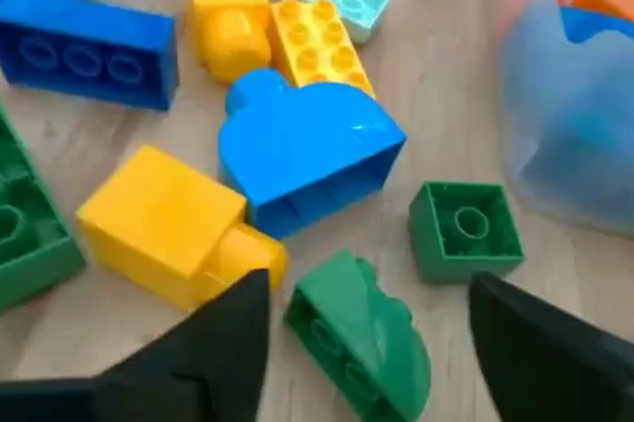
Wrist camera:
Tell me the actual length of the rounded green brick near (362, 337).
4.8 centimeters

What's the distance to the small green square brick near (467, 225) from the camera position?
16.7 centimeters

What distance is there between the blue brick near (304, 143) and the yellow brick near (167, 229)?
5.2 centimeters

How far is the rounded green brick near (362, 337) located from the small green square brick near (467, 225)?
6.6 centimeters

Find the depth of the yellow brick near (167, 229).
13.1 centimeters

